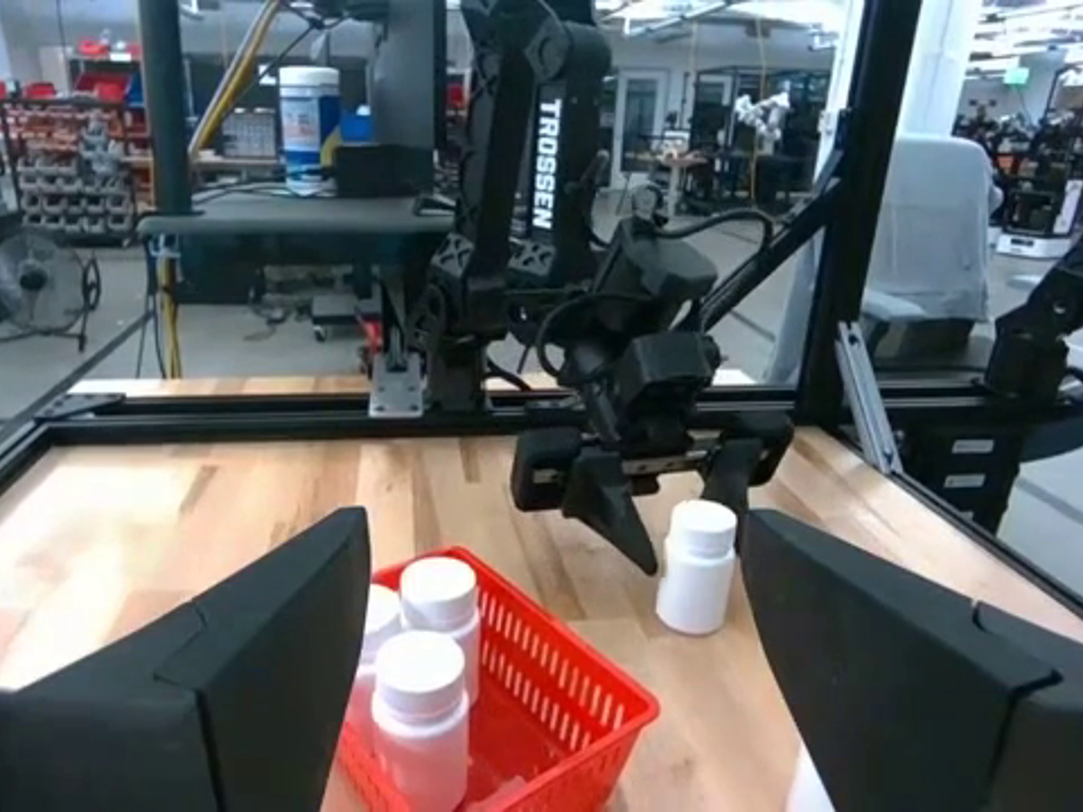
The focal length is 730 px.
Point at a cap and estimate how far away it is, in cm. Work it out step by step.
Position in the image: (438, 578)
Endpoints: (402, 594), (474, 594)
Span in the image = 474 - 402 = 72 px
True span ≈ 3.3 cm
Distance = focal length × true span / span in the image = 730 × 3.3 / 72 = 33.5 cm
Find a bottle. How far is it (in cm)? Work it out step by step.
Position in the image: (420, 698)
Endpoints: (375, 721), (468, 721)
Span in the image = 468 - 375 = 93 px
True span ≈ 3.6 cm
Distance = focal length × true span / span in the image = 730 × 3.6 / 93 = 28.3 cm
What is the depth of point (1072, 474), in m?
2.41
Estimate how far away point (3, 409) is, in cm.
285.4
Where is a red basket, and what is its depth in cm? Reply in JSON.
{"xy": [565, 711], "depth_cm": 33.3}
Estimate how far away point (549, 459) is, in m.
0.46
